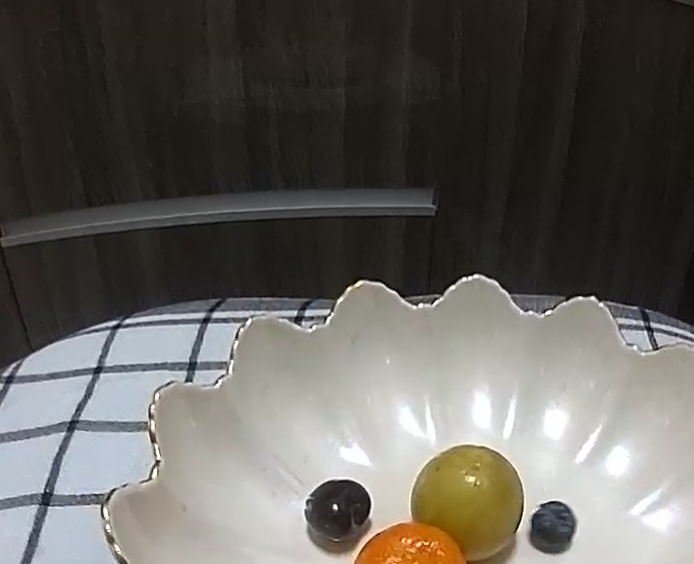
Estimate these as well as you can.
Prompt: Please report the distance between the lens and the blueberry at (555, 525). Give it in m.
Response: 0.238 m

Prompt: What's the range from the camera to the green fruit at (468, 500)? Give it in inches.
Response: 8.7 in

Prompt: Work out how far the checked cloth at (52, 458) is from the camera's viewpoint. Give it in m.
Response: 0.288 m

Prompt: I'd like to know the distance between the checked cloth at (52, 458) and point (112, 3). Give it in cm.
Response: 55.7 cm

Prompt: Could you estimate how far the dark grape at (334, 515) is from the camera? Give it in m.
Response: 0.235 m

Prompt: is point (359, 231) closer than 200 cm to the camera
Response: yes

